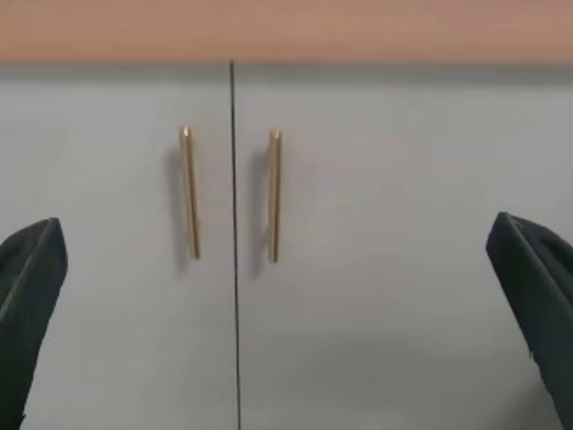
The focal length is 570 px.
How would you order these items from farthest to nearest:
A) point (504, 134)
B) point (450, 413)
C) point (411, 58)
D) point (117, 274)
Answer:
point (450, 413), point (117, 274), point (504, 134), point (411, 58)

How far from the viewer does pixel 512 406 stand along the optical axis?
0.816 meters

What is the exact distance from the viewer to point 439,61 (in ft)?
1.610

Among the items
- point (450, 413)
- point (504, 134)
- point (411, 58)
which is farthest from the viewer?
point (450, 413)

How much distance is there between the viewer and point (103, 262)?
627 mm

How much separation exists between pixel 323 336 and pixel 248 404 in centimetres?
17.8

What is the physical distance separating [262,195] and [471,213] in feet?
0.708

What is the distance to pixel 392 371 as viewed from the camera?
2.511ft

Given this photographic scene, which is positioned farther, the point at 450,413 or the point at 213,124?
the point at 450,413

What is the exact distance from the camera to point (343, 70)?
505 millimetres

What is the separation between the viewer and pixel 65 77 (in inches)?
19.48

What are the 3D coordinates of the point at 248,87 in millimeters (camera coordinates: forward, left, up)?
(511, 35, 111)

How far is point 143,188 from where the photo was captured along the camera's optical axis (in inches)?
22.46

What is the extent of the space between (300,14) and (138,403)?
1.866 ft

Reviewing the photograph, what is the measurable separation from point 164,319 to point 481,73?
0.438 m

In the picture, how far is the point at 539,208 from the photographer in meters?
0.605

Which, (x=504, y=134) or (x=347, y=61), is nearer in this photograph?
(x=347, y=61)

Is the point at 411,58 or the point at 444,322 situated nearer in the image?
the point at 411,58

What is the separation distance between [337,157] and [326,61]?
102mm

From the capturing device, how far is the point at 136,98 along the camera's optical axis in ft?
1.674

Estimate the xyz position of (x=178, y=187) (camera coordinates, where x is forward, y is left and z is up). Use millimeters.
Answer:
(571, 110, 28)

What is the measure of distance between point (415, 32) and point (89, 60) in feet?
0.894

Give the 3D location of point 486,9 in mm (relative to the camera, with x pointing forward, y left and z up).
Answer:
(565, -184, 190)
